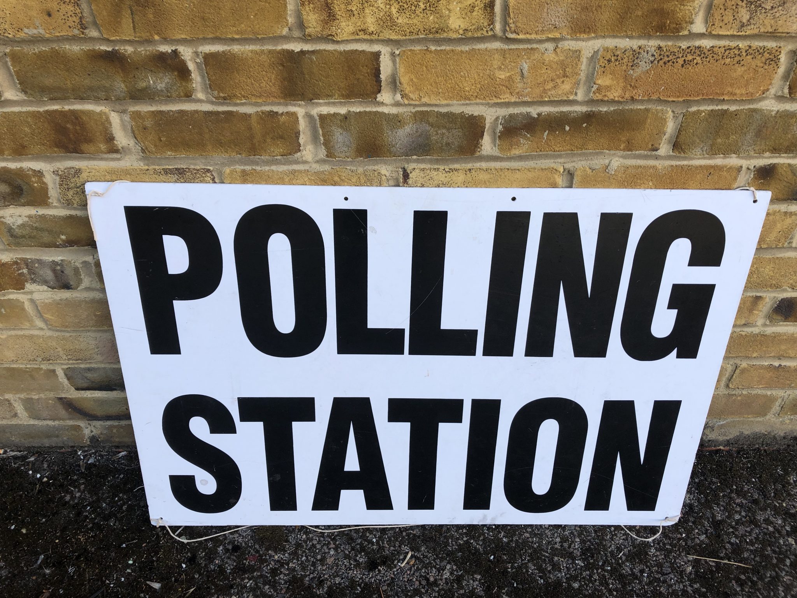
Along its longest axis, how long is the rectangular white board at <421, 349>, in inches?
~33.9 in

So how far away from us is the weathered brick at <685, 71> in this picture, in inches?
~24.7 in

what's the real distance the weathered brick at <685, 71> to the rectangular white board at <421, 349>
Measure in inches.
~18.9 in

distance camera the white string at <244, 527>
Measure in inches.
~32.8 in

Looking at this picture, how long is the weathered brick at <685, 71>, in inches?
~8.7 in

